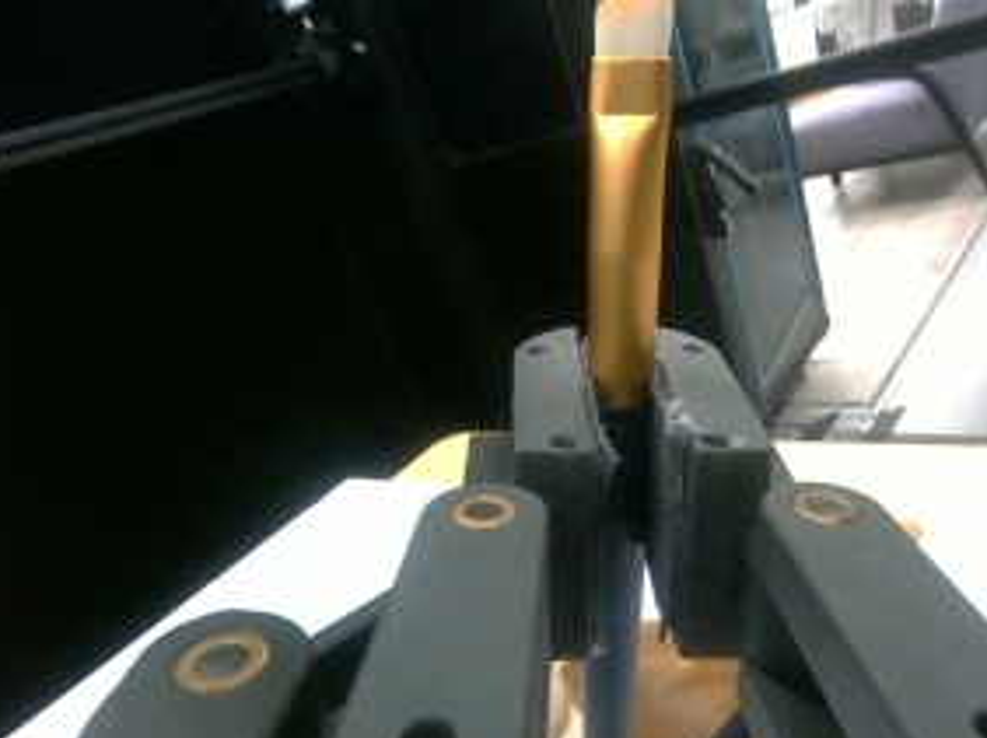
The scene depth at the gold ferrule is 98 mm.
The longest measurement of the gold ferrule is around 46 mm.
